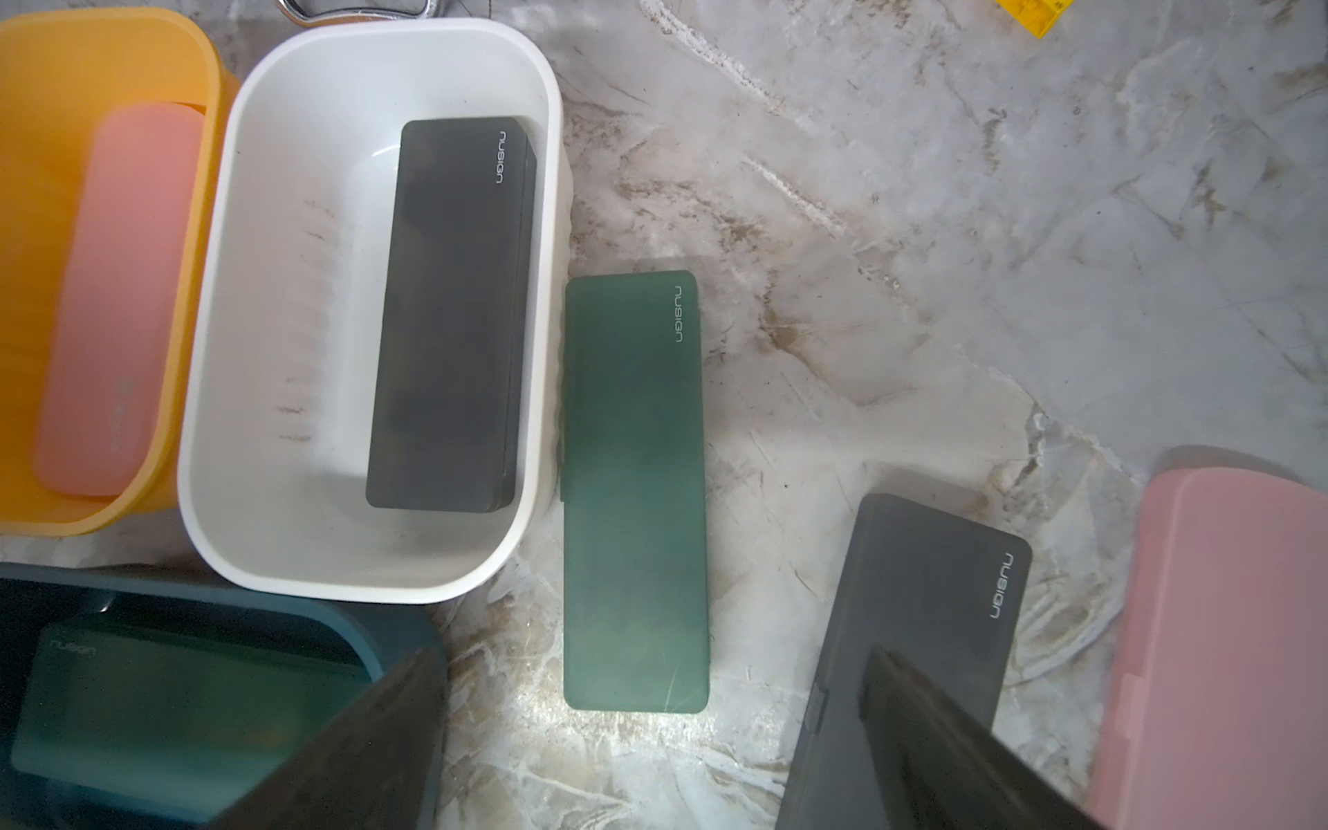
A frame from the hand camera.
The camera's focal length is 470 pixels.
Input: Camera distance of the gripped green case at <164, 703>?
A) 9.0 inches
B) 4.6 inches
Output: A
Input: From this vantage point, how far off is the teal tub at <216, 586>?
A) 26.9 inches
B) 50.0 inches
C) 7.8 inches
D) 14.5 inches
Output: C
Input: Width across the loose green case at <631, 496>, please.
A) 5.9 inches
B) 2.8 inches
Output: B
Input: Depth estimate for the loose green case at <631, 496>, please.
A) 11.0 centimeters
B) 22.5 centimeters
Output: B
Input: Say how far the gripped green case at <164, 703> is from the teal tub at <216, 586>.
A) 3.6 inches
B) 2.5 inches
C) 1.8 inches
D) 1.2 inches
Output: A
